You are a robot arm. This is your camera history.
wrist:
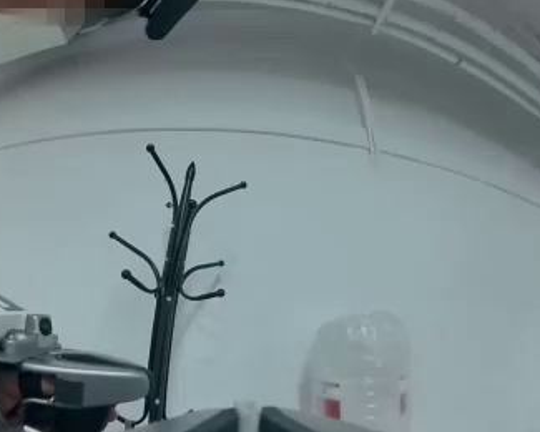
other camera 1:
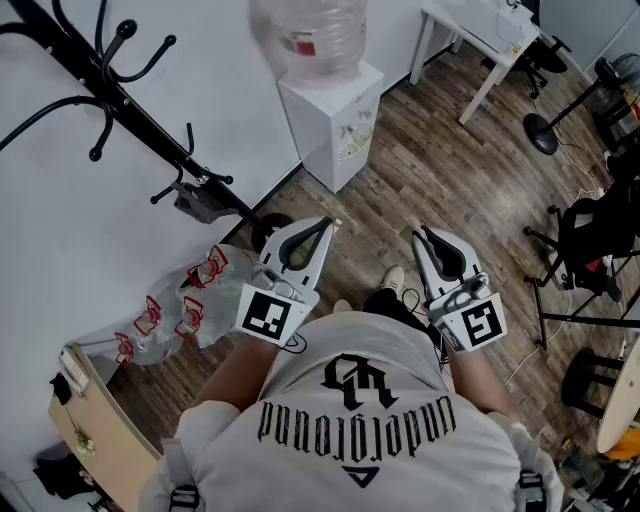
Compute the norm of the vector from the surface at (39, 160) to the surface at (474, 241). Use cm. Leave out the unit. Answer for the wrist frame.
218.7
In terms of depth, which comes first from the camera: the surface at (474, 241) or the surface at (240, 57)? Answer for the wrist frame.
surface at (474, 241)
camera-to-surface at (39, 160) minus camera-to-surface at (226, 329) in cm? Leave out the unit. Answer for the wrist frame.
27.9
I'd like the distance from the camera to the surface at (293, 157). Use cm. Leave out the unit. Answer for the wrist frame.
112.7
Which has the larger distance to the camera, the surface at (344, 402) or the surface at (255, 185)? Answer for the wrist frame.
surface at (255, 185)
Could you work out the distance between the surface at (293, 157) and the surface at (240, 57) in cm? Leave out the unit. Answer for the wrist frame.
85.2
